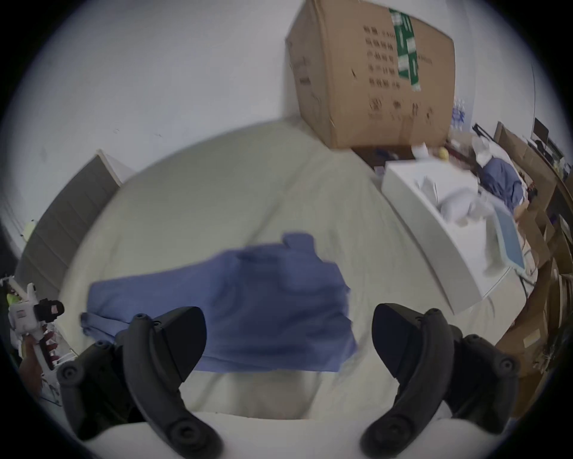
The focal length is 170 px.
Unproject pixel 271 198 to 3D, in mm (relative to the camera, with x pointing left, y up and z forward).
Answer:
(31, 66, 357)

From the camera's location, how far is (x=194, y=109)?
2.458 feet

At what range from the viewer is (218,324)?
0.623ft

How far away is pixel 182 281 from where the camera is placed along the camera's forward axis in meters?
0.254

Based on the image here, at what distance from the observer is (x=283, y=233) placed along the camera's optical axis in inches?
11.43

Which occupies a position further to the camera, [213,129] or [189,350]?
[213,129]

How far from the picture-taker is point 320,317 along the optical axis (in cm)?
18.7

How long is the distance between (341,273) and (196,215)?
0.339 metres

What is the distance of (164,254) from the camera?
1.001ft

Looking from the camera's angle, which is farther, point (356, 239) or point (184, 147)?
point (184, 147)

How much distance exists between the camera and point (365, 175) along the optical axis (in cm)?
36.7

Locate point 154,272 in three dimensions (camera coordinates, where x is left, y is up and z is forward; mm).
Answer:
(275, -89, 278)

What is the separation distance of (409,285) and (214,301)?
0.284 meters

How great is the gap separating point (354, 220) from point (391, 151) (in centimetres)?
34.0

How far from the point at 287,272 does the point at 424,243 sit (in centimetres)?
22.5

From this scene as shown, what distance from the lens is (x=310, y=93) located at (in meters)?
0.514

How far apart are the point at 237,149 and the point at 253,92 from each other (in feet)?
1.587

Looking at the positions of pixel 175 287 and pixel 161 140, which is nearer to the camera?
pixel 175 287

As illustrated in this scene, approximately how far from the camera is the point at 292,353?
161mm

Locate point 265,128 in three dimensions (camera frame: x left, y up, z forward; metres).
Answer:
(0.102, 0.503, 0.750)

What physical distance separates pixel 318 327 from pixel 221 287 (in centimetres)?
15.2

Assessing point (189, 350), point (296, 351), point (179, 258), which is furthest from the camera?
point (179, 258)

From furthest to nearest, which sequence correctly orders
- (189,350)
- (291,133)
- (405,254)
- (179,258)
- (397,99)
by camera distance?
(291,133), (397,99), (179,258), (405,254), (189,350)
